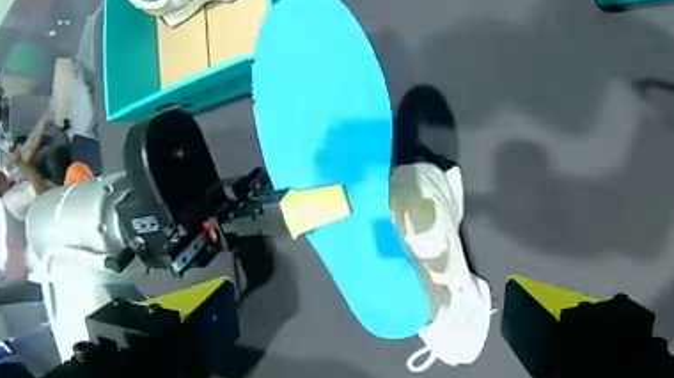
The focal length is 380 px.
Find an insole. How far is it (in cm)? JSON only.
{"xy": [323, 118], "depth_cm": 22.3}
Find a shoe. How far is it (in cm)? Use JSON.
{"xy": [426, 194], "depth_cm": 40.2}
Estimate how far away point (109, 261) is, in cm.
21.2
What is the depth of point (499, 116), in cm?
46.9
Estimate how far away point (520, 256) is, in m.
0.466
